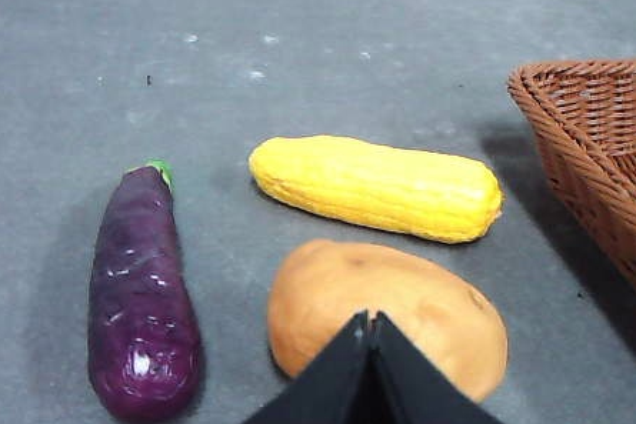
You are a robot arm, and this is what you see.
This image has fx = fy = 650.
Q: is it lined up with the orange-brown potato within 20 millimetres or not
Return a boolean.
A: false
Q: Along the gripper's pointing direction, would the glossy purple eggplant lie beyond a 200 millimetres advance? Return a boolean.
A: false
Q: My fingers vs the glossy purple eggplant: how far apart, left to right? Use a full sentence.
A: The side-to-side move that centers the gripper on the glossy purple eggplant is 84 millimetres to the left.
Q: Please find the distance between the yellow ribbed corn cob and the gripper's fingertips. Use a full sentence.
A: The Euclidean distance from the gripper fingertips to the yellow ribbed corn cob is 200 millimetres.
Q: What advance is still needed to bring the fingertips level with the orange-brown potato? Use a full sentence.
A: The gripper's remaining advance to be level with the orange-brown potato is 86 millimetres.
